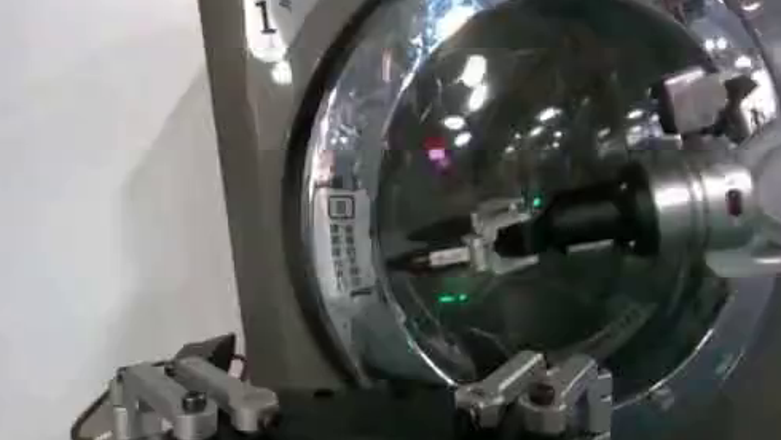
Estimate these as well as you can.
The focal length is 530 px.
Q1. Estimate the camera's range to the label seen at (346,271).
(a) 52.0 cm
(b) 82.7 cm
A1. a

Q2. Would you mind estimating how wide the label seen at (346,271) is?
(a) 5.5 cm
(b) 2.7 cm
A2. a

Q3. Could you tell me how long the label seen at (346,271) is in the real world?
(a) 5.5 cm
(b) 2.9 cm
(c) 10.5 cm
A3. c

